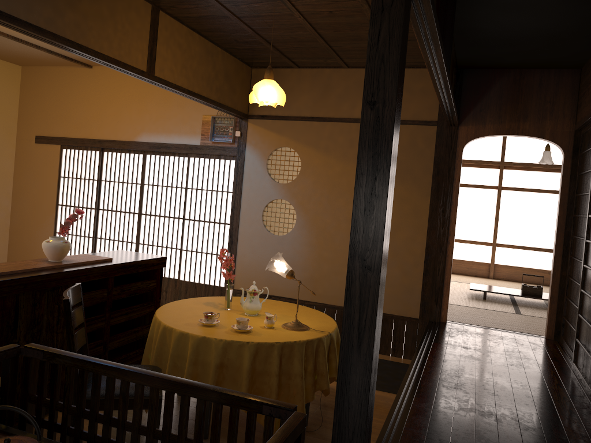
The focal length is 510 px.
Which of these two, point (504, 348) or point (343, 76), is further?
point (343, 76)

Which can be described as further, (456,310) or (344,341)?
(456,310)

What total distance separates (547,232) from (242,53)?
10105mm

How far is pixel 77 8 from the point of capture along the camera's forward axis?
3400 millimetres

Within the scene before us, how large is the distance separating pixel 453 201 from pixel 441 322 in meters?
1.24

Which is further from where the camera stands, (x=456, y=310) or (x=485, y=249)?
(x=485, y=249)

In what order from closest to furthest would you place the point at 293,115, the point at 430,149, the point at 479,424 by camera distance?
the point at 479,424, the point at 430,149, the point at 293,115

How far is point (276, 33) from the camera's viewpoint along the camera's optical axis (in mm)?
4617

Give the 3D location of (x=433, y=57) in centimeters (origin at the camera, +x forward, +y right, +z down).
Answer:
(287, 77, -84)

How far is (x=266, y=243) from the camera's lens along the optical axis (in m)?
5.89

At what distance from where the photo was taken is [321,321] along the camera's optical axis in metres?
3.78

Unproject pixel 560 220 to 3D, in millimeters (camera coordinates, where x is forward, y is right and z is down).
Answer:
(4873, 2521, 127)

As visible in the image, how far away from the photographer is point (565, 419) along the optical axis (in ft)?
9.76

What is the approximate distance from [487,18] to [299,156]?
255 cm

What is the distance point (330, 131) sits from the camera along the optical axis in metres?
5.64

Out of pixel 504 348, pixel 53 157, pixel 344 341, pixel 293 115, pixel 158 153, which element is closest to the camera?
pixel 344 341

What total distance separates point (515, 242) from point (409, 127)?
8.73m

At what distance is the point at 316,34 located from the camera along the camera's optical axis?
4.51 meters

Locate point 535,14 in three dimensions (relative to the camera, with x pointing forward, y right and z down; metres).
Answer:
(3.62, 1.70, -1.36)

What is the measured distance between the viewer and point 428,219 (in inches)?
208

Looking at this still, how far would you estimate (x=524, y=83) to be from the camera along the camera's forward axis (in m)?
4.99

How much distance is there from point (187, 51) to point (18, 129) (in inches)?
150

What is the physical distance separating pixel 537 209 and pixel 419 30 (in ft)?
38.1
